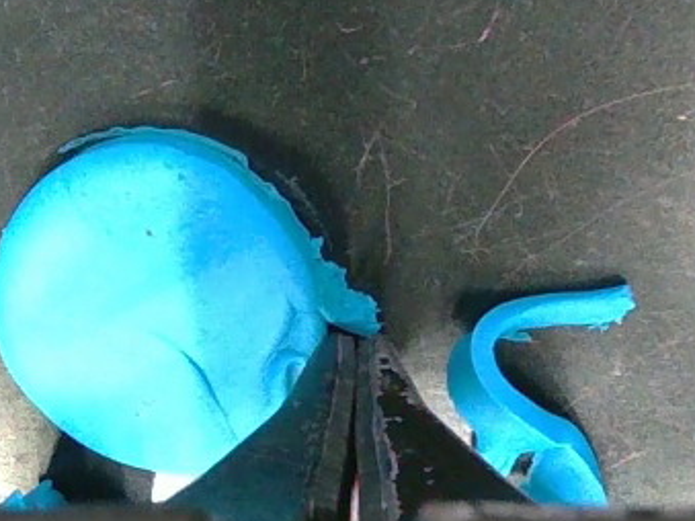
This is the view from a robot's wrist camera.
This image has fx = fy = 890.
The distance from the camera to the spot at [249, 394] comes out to 15.6 centimetres.
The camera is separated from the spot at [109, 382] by 15.9 centimetres.
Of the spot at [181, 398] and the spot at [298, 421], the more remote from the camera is the spot at [181, 398].
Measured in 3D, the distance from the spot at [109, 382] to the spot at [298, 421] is 6.7 centimetres.
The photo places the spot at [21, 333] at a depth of 15.6 centimetres.
